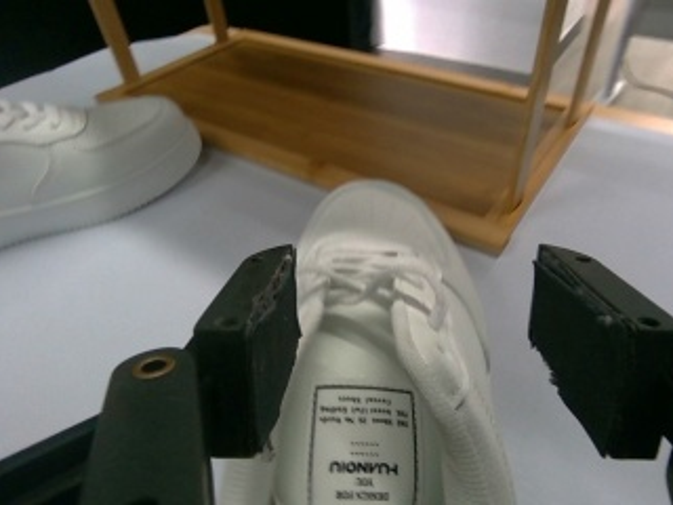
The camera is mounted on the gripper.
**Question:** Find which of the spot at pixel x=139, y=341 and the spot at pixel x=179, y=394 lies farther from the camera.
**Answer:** The spot at pixel x=139, y=341.

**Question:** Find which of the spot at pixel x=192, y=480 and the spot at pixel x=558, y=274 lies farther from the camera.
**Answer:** The spot at pixel x=558, y=274.

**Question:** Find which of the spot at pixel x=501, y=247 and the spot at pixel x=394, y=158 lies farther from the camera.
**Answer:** The spot at pixel x=394, y=158.

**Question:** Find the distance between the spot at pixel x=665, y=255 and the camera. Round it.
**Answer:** Approx. 28 centimeters.

